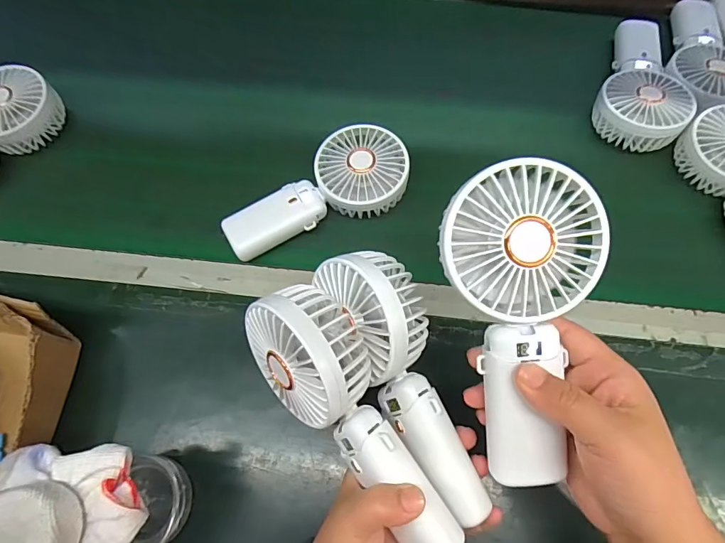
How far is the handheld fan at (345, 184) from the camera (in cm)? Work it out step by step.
Opposite edges: (221, 222), (409, 155)
Real size: about 19.2 cm
Size in the image = sqrt((409 - 221)^2 + (222 - 155)^2) = 200 px
Focal length: about 440 px
Distance = focal length * real size / size in the image = 440 * 19.2 / 200 = 42.2 cm
